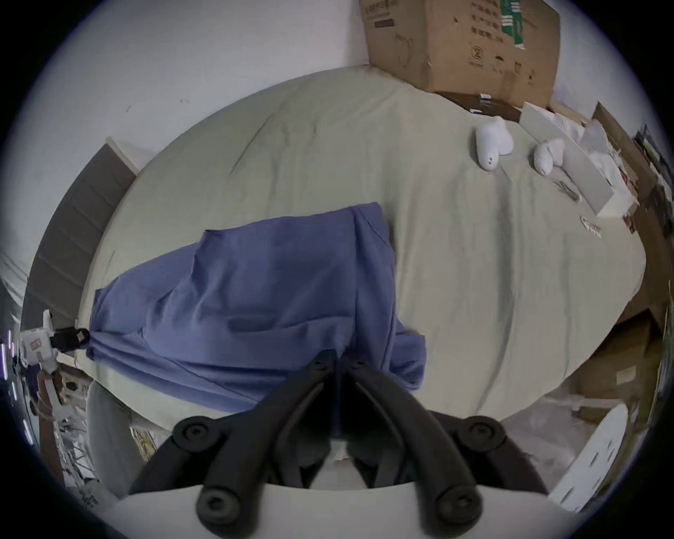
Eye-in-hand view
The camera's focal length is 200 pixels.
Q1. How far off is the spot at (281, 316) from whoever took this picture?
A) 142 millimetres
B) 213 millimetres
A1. A

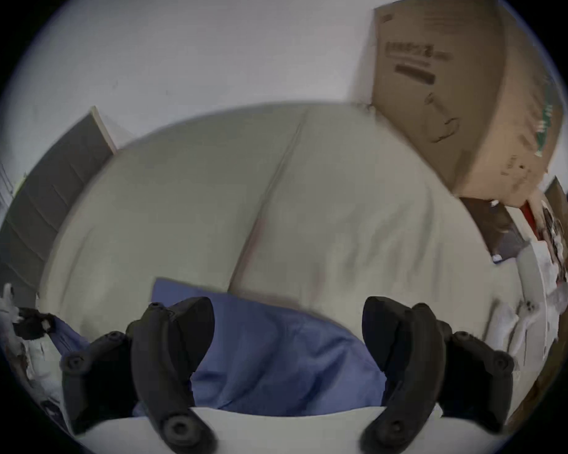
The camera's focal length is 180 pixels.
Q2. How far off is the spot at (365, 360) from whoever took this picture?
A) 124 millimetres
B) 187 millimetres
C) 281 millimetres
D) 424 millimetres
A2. A

